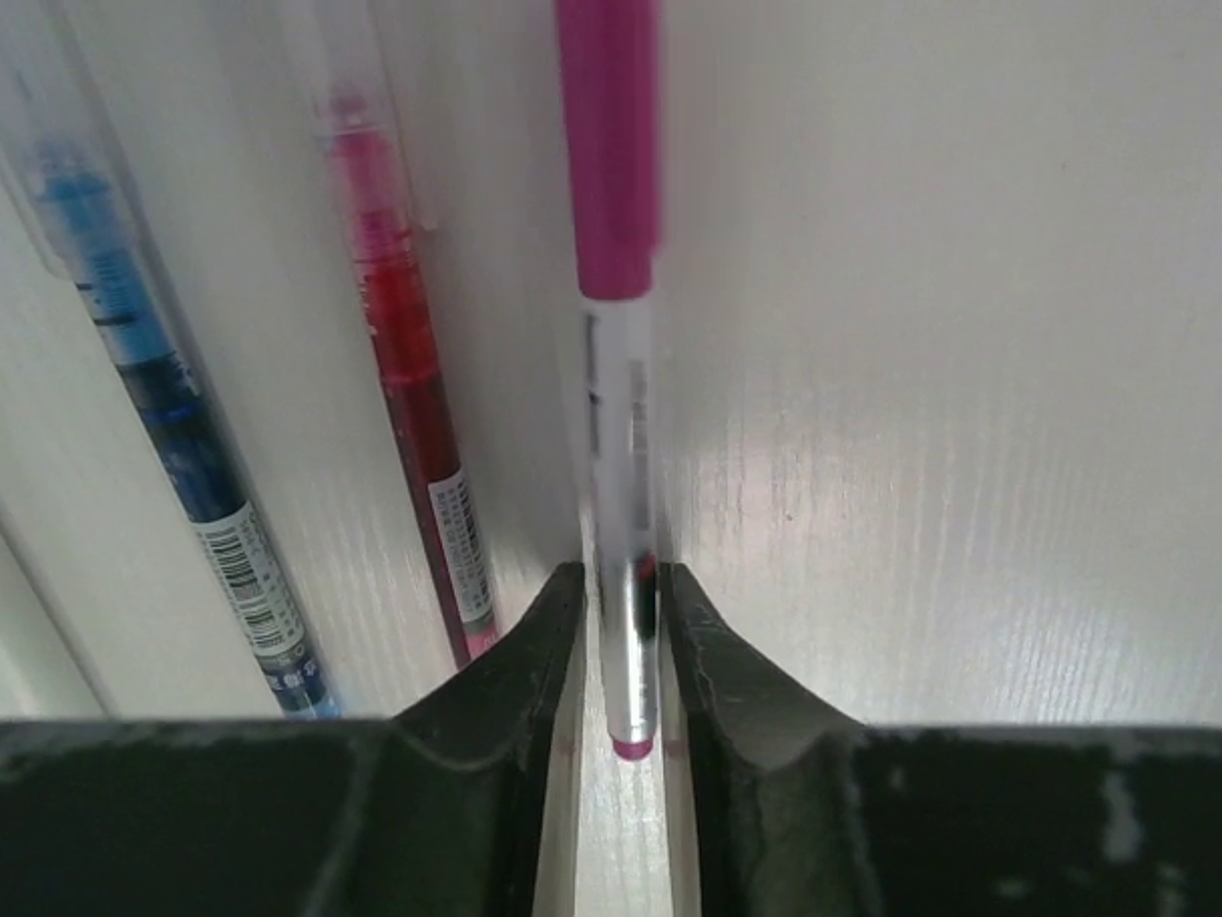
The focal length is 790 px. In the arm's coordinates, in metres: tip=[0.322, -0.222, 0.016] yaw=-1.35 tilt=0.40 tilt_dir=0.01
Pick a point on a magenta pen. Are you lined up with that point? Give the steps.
Magenta pen: at (624, 483)
Going straight down, the gripper lands at: (617, 581)
Offset right in the image ≈ 0.000 m
Offset up in the image ≈ 0.024 m
Image right, in the arm's axes = (cos(yaw), sin(yaw)) = (cos(-1.35), sin(-1.35)) = (0.219, -0.976)
Image up, in the arm's axes = (-sin(yaw), cos(yaw)) = (0.976, 0.219)
Move = offset right × image right + offset up × image up = 0.000 × (0.219, -0.976) + 0.024 × (0.976, 0.219) = (0.023, 0.005) m
New position = tip + move = (0.322, -0.222) + (0.023, 0.005) = (0.345, -0.217) m
Distance to move = √(0.023² + 0.005²) = 0.024 m
Lined up (within 0.02 m)? 0.024 ≥ 0.02, so no
